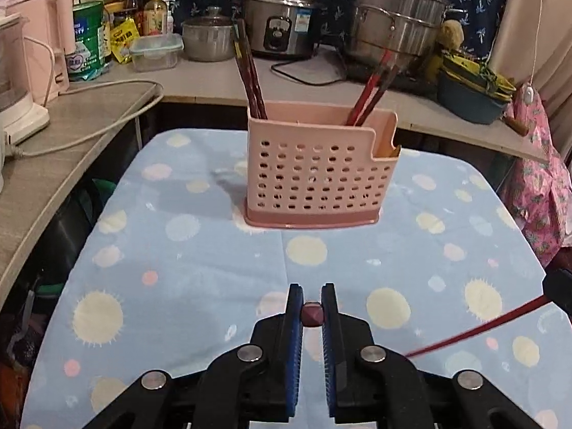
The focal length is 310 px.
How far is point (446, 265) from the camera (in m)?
0.394
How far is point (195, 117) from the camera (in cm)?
65.0
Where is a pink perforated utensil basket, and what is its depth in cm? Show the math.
Position in the image: (317, 173)
Endpoints: (247, 163), (394, 169)
Span in pixels = √((394 - 247)² + (169 - 163)²) = 147 px
True span ≈ 18.0 cm
Depth = focal length × true span / span in pixels = 310 × 18.0 / 147 = 38.0 cm
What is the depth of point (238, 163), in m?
0.494
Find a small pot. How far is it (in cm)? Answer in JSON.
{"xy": [207, 34], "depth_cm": 72.4}
